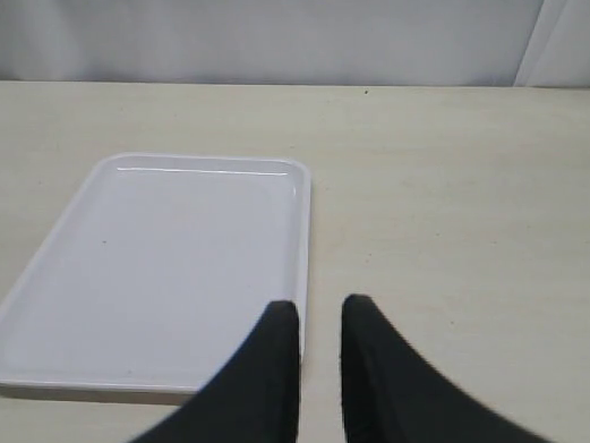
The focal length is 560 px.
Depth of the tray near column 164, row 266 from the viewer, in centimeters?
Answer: 41.8 cm
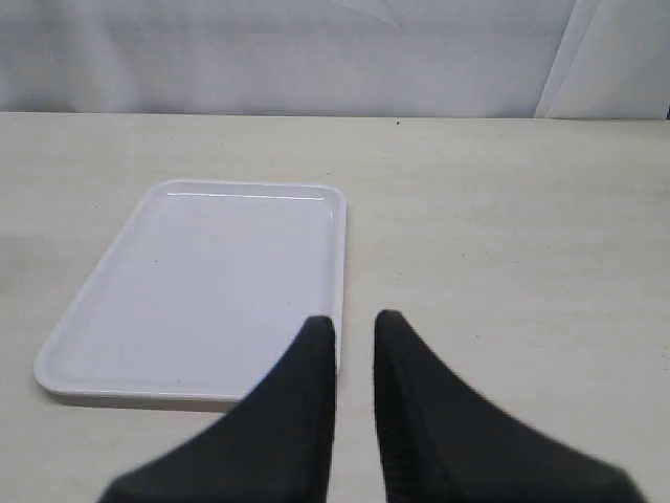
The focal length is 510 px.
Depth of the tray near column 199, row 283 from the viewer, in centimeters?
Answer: 41.8 cm
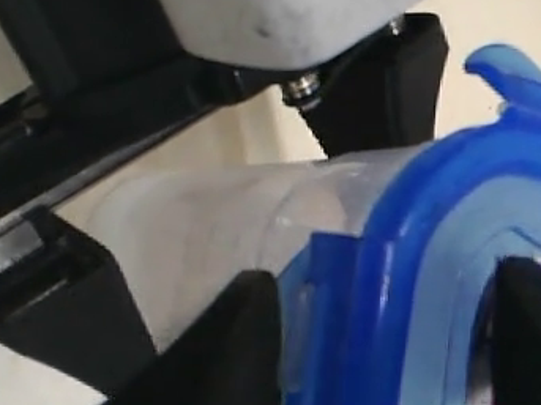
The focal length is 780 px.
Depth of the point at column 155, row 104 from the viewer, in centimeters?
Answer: 12.3 cm
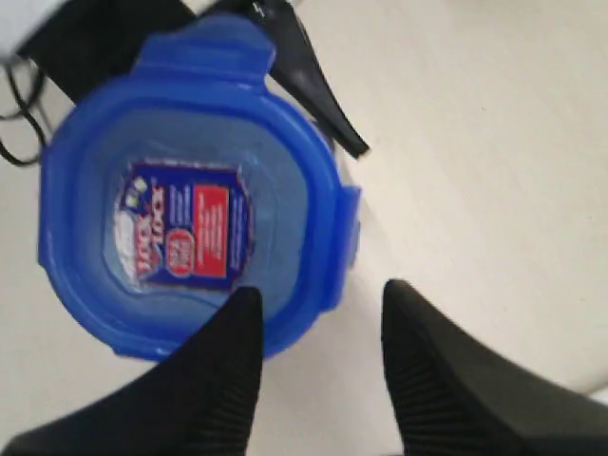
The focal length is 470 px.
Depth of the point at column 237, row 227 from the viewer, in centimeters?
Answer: 12.8 cm
